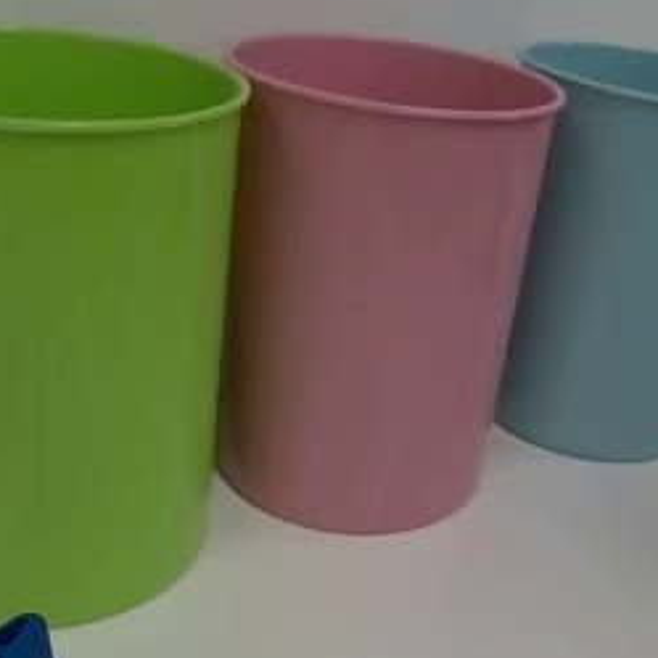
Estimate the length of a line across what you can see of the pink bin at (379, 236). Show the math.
Actual size ≈ 26.4 cm
Edge pixels: (349, 529), (400, 42)
Size in pixels = √((400 - 349)² + (529 - 42)²) = 490 px
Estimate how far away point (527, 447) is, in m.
0.632
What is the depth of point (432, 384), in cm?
49.8
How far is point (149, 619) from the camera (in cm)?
44.2
